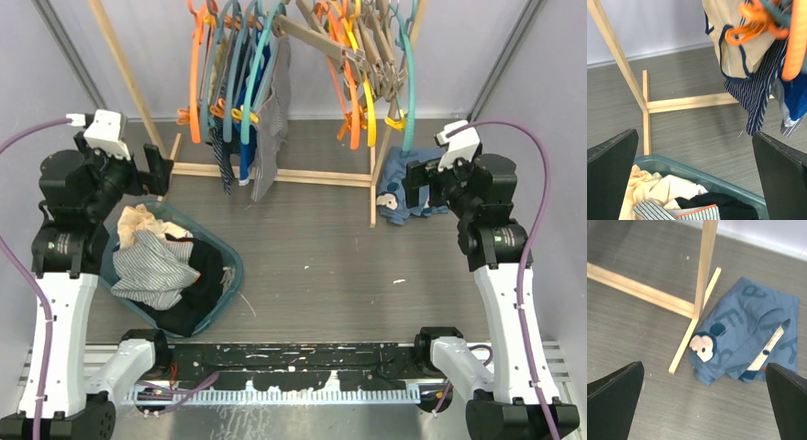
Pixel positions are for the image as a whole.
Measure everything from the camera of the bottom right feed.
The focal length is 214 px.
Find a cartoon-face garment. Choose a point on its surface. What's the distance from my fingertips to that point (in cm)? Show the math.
Where the fingertips would meet: pixel (702, 366), depth ≈ 14.9 cm
Cartoon-face garment: pixel (747, 326), depth ≈ 44.9 cm
Ahead = object depth - fingertip depth = 44.9 - 14.9 = 30.0 cm
Right of the fingertips ≈ 8.8 cm
Down from the fingertips ≈ -4.9 cm
Straight-line distance = √(ahead² + right² + down²) = √(30.0² + 8.8² + (-4.9)²) = 31.6 cm
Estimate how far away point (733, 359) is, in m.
0.427
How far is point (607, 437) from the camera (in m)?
0.099
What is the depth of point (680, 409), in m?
0.414
